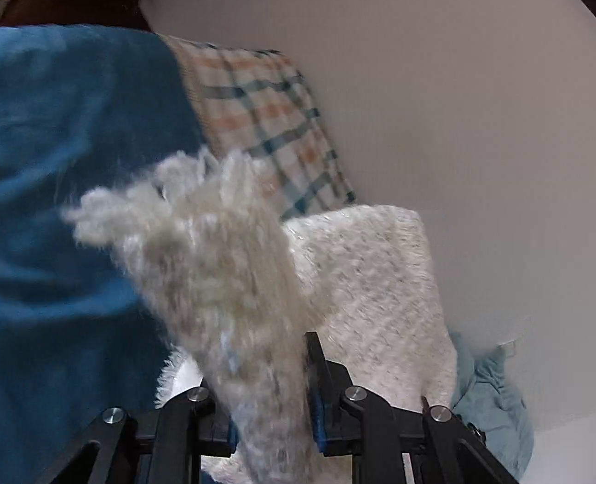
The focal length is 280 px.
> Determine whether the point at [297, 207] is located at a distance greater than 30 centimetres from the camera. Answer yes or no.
yes
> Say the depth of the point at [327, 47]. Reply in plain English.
Its depth is about 75.3 centimetres.
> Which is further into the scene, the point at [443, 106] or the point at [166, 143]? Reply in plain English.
The point at [443, 106] is deeper.
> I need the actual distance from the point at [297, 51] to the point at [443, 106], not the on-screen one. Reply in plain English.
Best guess: 49.5 centimetres.
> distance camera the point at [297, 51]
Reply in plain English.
The point at [297, 51] sits about 79.3 centimetres away.
